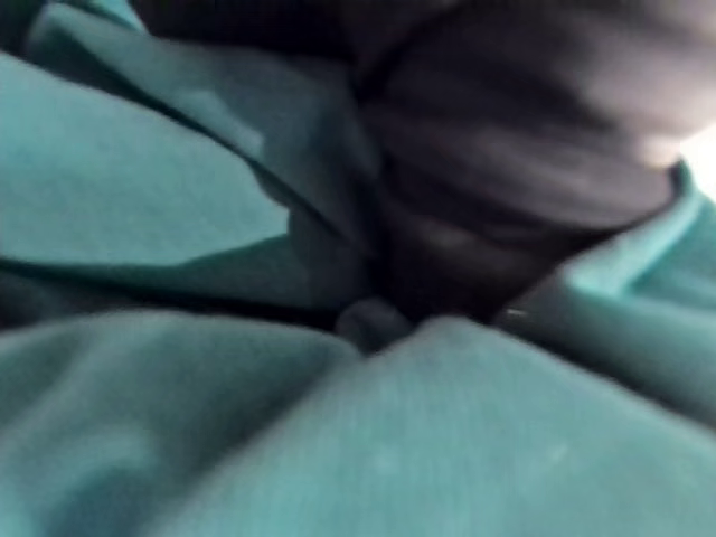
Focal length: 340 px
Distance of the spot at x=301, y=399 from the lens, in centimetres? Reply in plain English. The spot at x=301, y=399 sits 4.0 centimetres from the camera.
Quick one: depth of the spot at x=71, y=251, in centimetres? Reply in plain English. Seen from the camera, the spot at x=71, y=251 lies at a depth of 6.0 centimetres.
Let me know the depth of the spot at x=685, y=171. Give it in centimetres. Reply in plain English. In camera coordinates, the spot at x=685, y=171 has a depth of 6.4 centimetres.
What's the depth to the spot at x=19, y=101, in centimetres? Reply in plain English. The camera is separated from the spot at x=19, y=101 by 6.0 centimetres.
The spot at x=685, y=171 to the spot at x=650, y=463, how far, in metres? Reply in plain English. The direct distance between the spot at x=685, y=171 and the spot at x=650, y=463 works out to 0.058 metres.
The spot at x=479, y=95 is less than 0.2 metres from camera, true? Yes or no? yes
